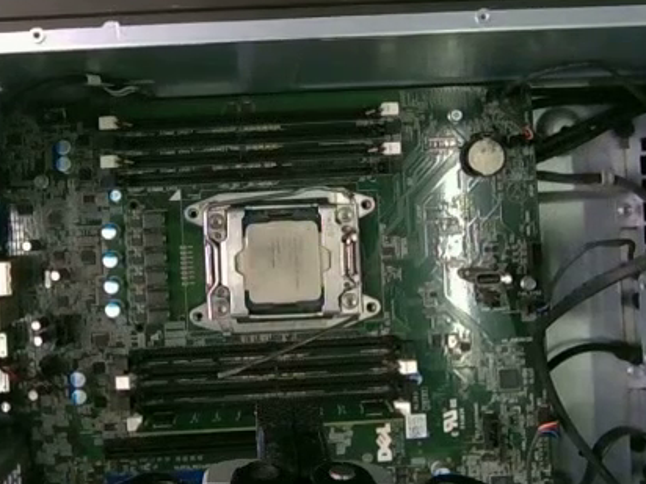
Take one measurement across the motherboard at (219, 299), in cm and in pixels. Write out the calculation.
True size ≈ 28.6 cm
Edge pixels: (17, 304), (542, 292)
Size in the image = √((542 − 17)² + (304 − 292)²) = 525 px
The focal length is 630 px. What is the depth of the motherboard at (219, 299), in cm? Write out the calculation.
Depth = focal length × true size / size in the image = 630 × 28.6 / 525 = 34.3 cm
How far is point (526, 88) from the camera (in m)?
0.341
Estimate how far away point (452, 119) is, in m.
0.341
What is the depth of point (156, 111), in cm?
33.7
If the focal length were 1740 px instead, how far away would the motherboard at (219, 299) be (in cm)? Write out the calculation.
Depth = focal length × true size / size in the image = 1740 × 28.6 / 525 = 94.8 cm
